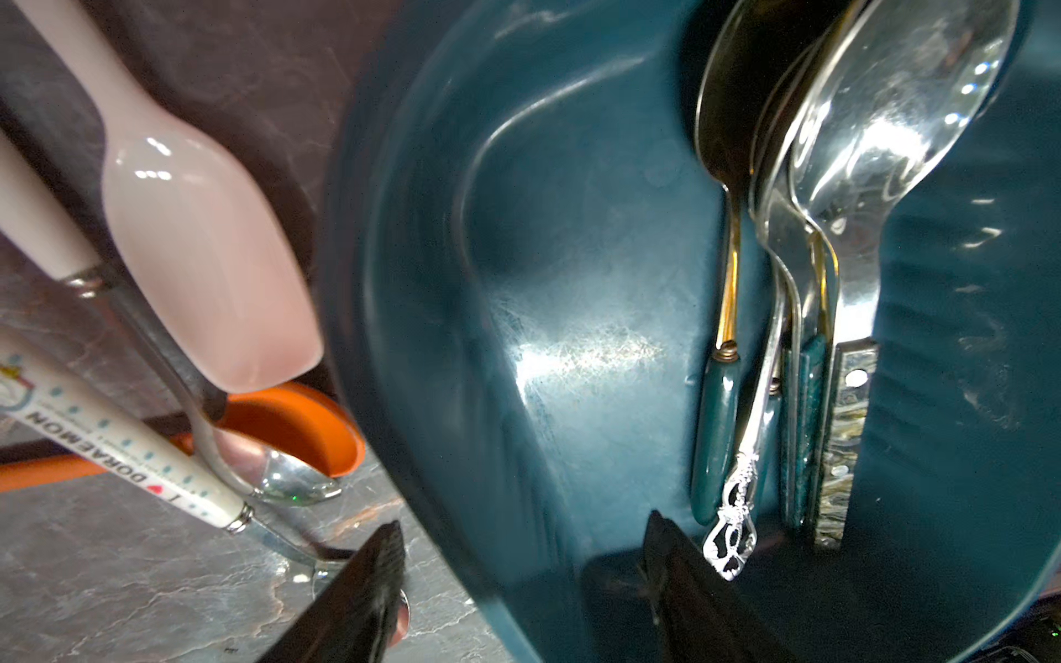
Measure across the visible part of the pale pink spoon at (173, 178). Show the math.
Real size ~ 3.2 cm
Endpoints: (105, 216), (225, 150)
Apparent size = sqrt((225 - 105)**2 + (216 - 150)**2) = 137 px
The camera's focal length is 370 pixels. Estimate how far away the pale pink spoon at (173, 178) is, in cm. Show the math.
Depth = focal length * real size / apparent size = 370 * 3.2 / 137 = 8.6 cm
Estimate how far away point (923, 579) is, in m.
0.15
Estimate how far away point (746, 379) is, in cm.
14.0
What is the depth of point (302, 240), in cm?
10.4
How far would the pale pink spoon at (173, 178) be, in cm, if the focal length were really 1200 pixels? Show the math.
Depth = focal length * real size / apparent size = 1200 * 3.2 / 137 = 28.0 cm
